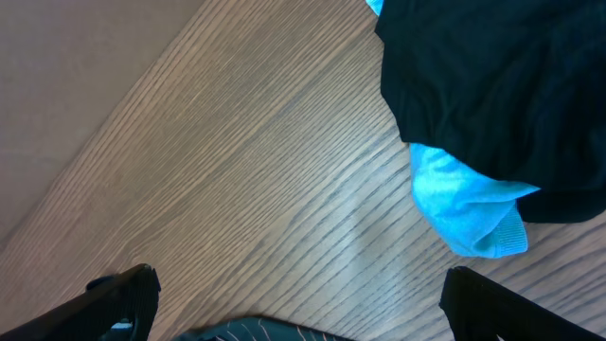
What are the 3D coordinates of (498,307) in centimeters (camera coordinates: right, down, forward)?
(4.6, 3.2, 7.0)

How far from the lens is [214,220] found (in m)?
0.317

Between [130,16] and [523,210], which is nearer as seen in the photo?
[523,210]

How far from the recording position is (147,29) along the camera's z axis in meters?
0.331

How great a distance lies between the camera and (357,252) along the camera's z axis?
0.851 ft

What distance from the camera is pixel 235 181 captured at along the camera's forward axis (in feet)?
1.020

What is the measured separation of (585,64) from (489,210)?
0.098 m

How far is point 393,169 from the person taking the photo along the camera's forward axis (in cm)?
25.5

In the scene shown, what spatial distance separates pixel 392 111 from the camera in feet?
0.843

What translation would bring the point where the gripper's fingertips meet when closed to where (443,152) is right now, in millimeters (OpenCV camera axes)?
(103, -47, 126)

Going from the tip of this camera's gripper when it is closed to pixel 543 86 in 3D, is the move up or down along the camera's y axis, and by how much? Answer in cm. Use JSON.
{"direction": "up", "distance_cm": 8.2}

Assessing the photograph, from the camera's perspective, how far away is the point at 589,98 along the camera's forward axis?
6.27 inches

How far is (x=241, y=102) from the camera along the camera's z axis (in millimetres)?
317

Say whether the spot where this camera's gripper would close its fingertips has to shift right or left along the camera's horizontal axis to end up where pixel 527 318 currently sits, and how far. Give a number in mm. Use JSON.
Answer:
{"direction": "right", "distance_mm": 46}

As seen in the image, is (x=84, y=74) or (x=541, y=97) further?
(x=84, y=74)

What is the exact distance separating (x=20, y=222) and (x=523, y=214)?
0.608 metres

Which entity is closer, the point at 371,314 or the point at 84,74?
the point at 371,314

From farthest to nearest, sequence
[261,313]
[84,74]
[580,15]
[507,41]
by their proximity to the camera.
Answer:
1. [84,74]
2. [261,313]
3. [507,41]
4. [580,15]

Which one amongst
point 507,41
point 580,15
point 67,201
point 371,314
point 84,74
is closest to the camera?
point 580,15

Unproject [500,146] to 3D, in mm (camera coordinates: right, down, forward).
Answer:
(124, -14, 189)

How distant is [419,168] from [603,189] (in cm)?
10.1

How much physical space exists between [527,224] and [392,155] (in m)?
0.106

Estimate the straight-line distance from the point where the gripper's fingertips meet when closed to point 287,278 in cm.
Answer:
19.7

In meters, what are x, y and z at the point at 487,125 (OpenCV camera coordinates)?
(0.118, -0.028, 0.193)

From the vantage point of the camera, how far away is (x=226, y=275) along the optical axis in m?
0.306

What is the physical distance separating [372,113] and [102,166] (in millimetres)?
340

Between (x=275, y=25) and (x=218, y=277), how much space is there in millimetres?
261
